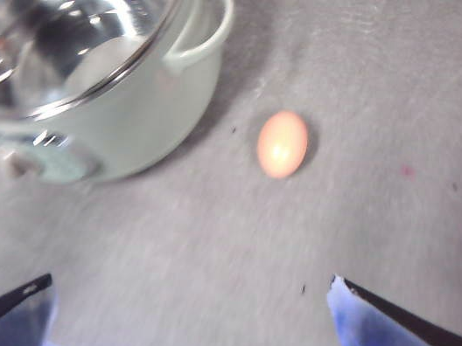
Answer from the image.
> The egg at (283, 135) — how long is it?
Around 59 millimeters.
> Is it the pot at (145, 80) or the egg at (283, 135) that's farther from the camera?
The egg.
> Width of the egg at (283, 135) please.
Around 42 millimeters.
